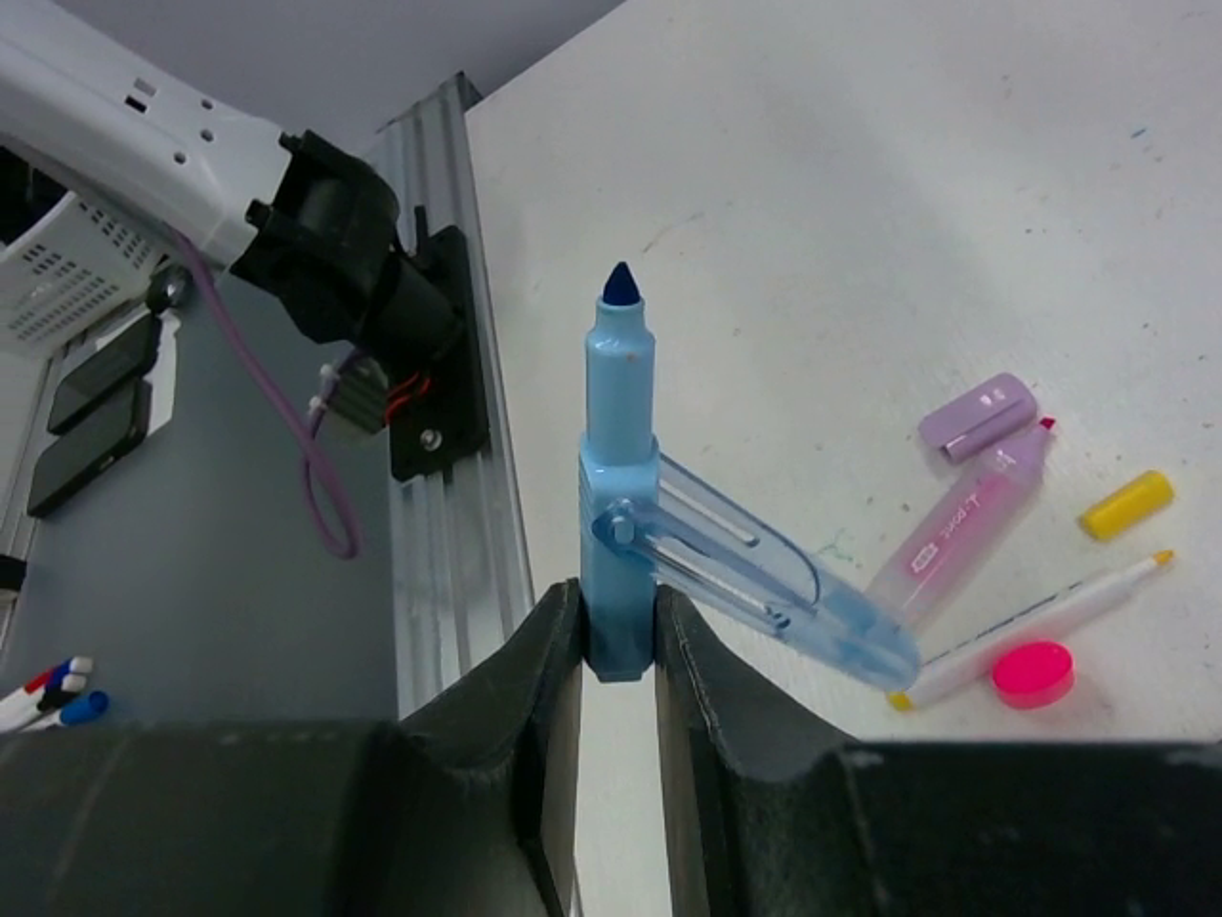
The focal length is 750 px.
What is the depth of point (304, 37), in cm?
60.1
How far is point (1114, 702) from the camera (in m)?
0.256
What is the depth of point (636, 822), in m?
0.318
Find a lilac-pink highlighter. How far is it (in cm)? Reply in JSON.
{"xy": [965, 526], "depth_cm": 29.1}
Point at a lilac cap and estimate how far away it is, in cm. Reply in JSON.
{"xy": [978, 415], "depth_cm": 30.3}
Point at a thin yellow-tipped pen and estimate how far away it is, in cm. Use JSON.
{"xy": [1041, 621], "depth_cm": 27.0}
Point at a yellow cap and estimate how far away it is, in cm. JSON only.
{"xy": [1127, 501], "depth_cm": 27.2}
